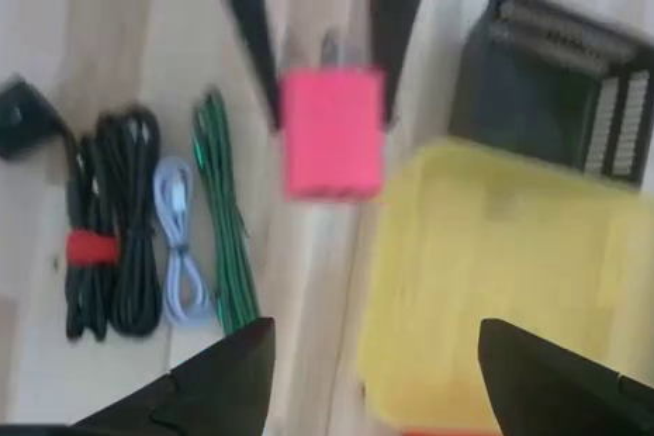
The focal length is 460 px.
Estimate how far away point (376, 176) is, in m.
0.148
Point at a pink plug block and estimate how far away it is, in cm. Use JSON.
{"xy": [332, 111], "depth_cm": 14.9}
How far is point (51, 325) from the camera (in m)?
0.295
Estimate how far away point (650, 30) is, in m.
0.400
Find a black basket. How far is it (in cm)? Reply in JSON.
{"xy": [561, 76], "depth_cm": 37.8}
